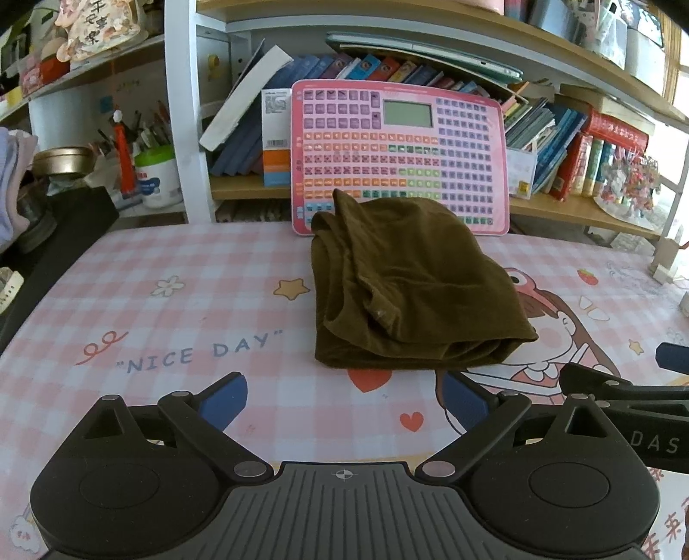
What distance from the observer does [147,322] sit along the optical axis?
0.883 ft

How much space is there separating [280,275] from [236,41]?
0.524 metres

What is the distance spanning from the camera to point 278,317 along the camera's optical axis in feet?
0.934

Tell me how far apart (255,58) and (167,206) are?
0.952 ft

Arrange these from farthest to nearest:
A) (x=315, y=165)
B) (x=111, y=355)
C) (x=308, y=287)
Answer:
1. (x=315, y=165)
2. (x=308, y=287)
3. (x=111, y=355)

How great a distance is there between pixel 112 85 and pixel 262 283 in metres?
0.714

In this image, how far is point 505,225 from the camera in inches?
16.76

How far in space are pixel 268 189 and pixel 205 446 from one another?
1.358 feet

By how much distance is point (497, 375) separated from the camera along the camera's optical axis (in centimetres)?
23.7

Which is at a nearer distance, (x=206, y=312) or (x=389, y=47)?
(x=206, y=312)

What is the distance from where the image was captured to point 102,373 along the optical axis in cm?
21.7

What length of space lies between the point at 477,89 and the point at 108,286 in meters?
0.592

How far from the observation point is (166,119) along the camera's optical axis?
0.502 meters

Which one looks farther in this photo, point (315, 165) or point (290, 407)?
point (315, 165)

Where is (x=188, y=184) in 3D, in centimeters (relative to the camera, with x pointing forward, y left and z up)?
(39.7, 22.2, 16.0)

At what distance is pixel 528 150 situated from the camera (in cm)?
44.8

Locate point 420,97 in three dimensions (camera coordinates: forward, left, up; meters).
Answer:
(0.374, -0.103, 0.275)

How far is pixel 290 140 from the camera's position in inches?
15.39

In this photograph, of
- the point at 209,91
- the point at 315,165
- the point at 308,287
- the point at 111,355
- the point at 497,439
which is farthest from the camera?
the point at 209,91

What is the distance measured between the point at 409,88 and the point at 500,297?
32.1 cm

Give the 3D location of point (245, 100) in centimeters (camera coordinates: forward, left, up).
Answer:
(33.4, 12.5, 24.6)

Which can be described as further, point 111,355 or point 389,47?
point 389,47

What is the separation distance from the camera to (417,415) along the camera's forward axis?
0.210 metres
